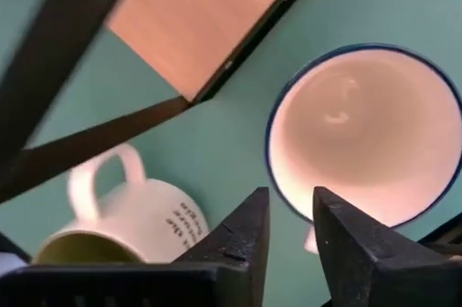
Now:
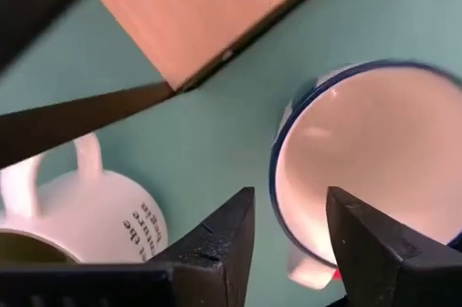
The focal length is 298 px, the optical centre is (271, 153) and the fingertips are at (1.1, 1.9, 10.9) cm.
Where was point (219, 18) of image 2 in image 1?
[214, 36]
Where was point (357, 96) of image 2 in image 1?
[347, 80]
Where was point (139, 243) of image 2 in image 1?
[182, 236]
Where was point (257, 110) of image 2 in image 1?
[265, 110]
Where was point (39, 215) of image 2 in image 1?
[102, 217]
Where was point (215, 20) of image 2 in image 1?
[213, 39]
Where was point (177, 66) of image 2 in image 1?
[189, 81]
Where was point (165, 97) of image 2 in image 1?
[183, 108]
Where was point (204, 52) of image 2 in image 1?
[210, 66]
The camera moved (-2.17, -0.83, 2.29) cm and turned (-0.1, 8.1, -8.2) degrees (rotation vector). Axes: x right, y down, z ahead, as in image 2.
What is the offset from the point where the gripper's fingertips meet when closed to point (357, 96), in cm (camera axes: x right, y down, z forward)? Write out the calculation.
Match in image 1: (347, 80)
Lens distortion: small
Without the rotation = (347, 80) rotated by (0.1, -8.1, 8.2) degrees = (313, 90)
Shift in x = 313 - 357 = -44 px
Pixels from centre = 313 - 271 = 42 px
Depth = (focal length × move right - pixels from centre × move ahead) / shift = (298 × (-2.17) - 42 × 2.29) / (-44) = (-646.66 - 96.18) / (-44) = -742.84 / (-44) = 16.9 cm
Right of the camera = (x - centre x) × depth / focal length = (357 - 271) × 16.9 / 298 = 4.9 cm
Down from the camera = (y - centre y) × depth / focal length = (96 - 153) × 16.9 / 298 = -3.2 cm
From the fingertips = (right, down, depth) - fingertips = (4.9, -3.2, 16.9) - (1.1, 1.9, 10.9) = (3.8, -5.1, 6.0) cm
Would closing now pinch that exact spot? no
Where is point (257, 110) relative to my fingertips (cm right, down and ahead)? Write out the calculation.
Match in image 1: (265, 110)
Lens distortion: small
Without the rotation = (265, 110) rotated by (0.1, -8.1, 8.2) degrees = (229, 106)
Shift in x = 229 - 257 = -28 px
Pixels from centre = 229 - 271 = -42 px
Depth = (focal length × move right - pixels from centre × move ahead) / shift = (298 × (-2.17) - (-42) × 2.29) / (-28) = (-646.66 - (-96.18)) / (-28) = -550.48 / (-28) = 19.7 cm
Right of the camera = (x - centre x) × depth / focal length = (257 - 271) × 19.7 / 298 = -0.9 cm
Down from the camera = (y - centre y) × depth / focal length = (110 - 153) × 19.7 / 298 = -2.8 cm
From the fingertips = (right, down, depth) - fingertips = (-0.9, -2.8, 19.7) - (1.1, 1.9, 10.9) = (-2.0, -4.7, 8.8) cm
Would closing now pinch that exact spot? no
